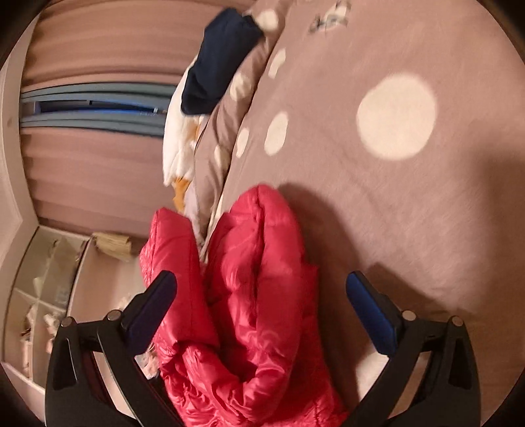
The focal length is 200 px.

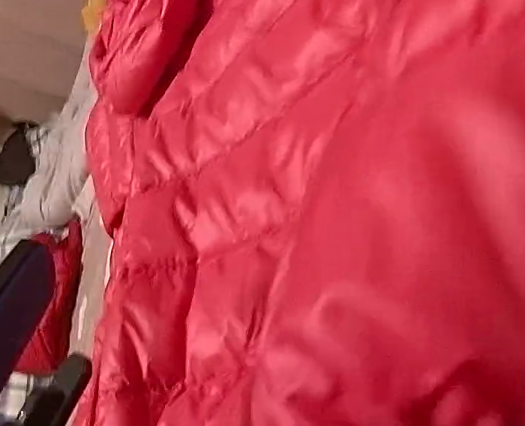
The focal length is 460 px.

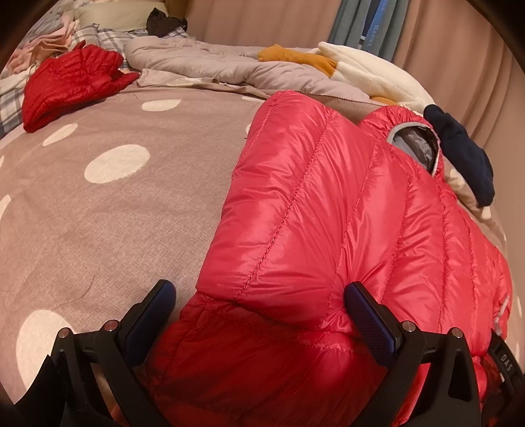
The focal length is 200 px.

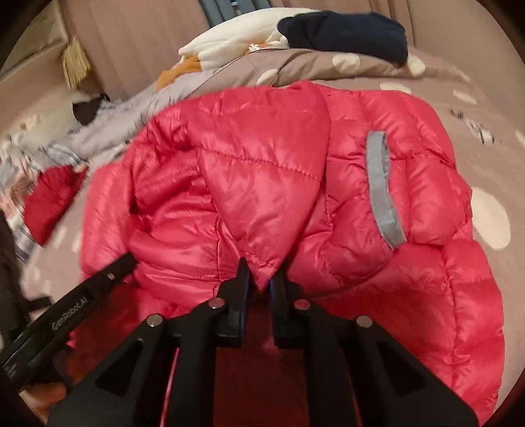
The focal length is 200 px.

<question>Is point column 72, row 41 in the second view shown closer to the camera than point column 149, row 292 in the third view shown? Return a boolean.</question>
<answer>false</answer>
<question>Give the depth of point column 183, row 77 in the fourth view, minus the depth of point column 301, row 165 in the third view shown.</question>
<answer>34.6 cm</answer>
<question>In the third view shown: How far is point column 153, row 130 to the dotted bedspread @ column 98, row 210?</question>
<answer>12.6 cm</answer>
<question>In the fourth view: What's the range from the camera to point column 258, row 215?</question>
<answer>9.8 cm</answer>
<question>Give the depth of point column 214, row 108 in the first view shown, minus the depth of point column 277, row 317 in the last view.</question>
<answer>37.9 cm</answer>
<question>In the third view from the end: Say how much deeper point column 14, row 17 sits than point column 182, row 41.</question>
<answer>112.5 cm</answer>
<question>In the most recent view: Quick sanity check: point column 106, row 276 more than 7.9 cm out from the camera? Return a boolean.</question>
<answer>true</answer>
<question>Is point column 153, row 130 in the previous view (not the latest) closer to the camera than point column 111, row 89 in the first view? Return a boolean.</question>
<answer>true</answer>
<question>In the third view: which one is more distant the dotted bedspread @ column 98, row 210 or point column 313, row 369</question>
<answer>the dotted bedspread @ column 98, row 210</answer>
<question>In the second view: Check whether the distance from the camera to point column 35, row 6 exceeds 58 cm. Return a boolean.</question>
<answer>true</answer>
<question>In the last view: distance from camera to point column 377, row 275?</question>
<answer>9.4 cm</answer>
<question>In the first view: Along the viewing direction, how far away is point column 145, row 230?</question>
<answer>158.8 cm</answer>
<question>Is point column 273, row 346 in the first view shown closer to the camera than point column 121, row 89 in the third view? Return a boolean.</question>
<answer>true</answer>
